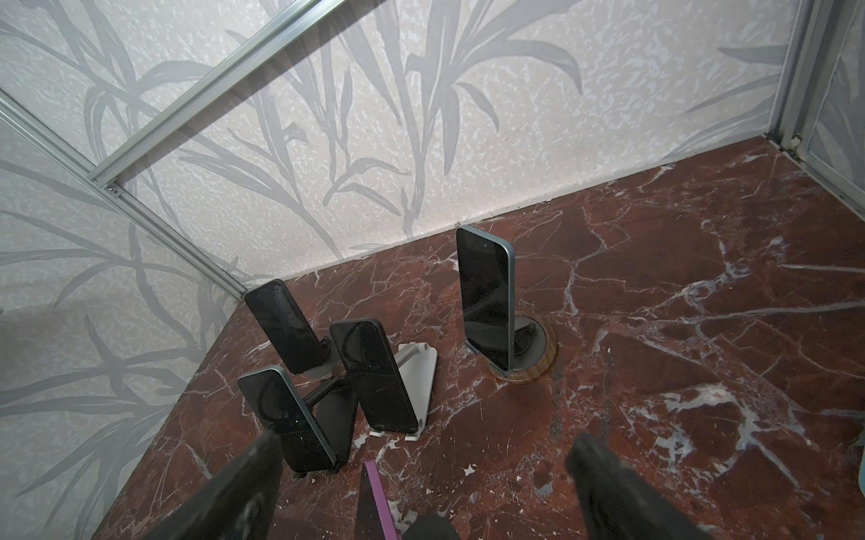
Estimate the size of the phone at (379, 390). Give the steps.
True span ≈ 14.5 cm
Opposite edges: (352, 320), (396, 432)
Span in the image = √((396 - 352)² + (432 - 320)²) = 120 px
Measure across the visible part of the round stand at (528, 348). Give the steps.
True span ≈ 8.1 cm
Opposite edges: (514, 381), (543, 319)
Span in the image = √((543 - 514)² + (381 - 319)²) = 68 px
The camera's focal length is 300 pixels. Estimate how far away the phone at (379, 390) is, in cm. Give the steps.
Depth = focal length × true span / span in the image = 300 × 14.5 / 120 = 36.2 cm
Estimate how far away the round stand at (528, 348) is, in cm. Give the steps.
Depth = focal length × true span / span in the image = 300 × 8.1 / 68 = 35.7 cm
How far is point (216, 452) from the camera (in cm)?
52.4
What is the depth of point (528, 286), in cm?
43.8
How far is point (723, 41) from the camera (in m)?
0.39
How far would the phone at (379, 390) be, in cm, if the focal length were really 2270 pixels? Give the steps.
Depth = focal length × true span / span in the image = 2270 × 14.5 / 120 = 274.3 cm
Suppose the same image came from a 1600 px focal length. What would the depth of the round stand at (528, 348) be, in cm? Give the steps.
Depth = focal length × true span / span in the image = 1600 × 8.1 / 68 = 190.6 cm
